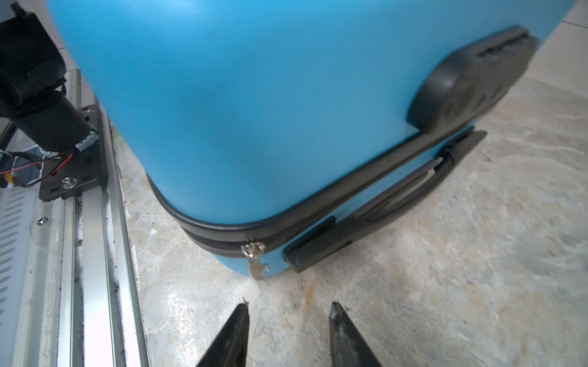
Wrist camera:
Is the camera closer to the spot at <505, 156> than to the spot at <174, 197>? (Y/N) Answer: N.
